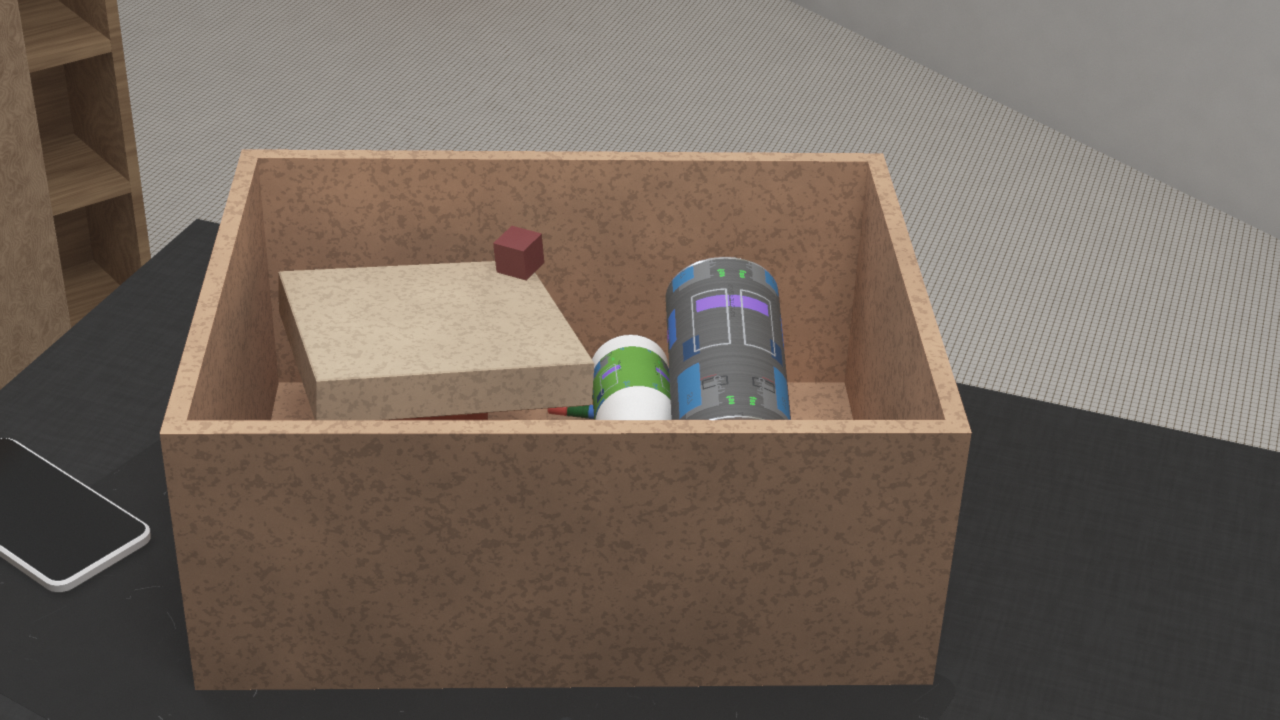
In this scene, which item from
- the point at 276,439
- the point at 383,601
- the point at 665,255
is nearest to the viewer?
the point at 276,439

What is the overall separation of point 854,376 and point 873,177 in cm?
14.1

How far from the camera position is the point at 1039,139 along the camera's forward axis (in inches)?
143.79

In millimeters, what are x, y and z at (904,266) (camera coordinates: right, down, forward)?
(150, -53, 1080)

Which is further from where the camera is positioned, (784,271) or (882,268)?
(784,271)

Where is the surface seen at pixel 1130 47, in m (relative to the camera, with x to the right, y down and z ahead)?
(0.898, -0.572, 3.475)

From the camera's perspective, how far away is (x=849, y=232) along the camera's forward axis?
121.3 centimetres

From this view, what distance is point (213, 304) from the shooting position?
3.365 feet

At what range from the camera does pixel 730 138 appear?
361.9cm

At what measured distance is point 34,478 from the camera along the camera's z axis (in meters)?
1.16

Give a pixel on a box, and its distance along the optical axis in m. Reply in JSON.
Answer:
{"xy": [430, 342], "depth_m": 1.069}

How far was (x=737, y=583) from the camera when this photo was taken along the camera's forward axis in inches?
39.14

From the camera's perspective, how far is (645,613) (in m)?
1.00

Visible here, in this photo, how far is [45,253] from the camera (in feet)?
4.96

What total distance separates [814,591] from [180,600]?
36.3 centimetres

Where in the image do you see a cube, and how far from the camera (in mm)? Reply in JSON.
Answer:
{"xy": [518, 253], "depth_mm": 1150}

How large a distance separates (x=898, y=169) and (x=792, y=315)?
7.679ft

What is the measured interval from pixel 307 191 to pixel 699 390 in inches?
12.10

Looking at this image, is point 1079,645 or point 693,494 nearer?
point 693,494
